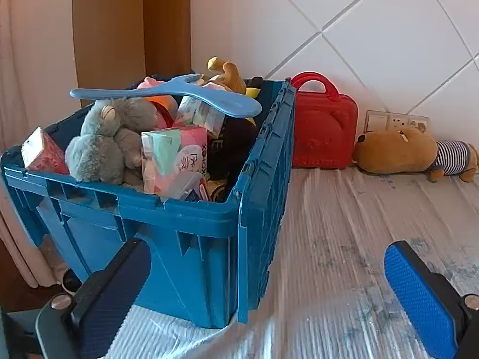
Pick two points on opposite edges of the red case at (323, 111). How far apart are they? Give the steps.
Physical span ≈ 28.6 cm
Endpoints: (323, 76), (325, 168)
Span in the image = √((325 - 323)² + (168 - 76)²) = 92 px
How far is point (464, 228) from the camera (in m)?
0.629
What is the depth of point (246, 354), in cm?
37.5
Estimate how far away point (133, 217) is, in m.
0.271
